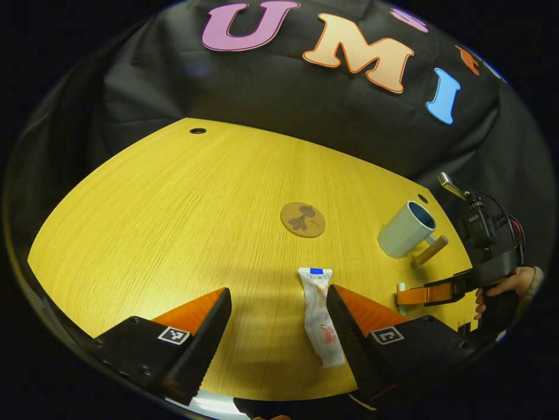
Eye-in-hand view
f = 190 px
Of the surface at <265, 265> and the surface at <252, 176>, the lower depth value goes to the surface at <265, 265>.
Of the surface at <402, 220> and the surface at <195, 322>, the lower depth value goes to the surface at <195, 322>.
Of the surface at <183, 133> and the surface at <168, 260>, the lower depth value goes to the surface at <168, 260>.
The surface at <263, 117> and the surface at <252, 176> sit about 13.2 in from each other.
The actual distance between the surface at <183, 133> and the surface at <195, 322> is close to 22.9 in.
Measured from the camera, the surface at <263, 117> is 22.5 in away.
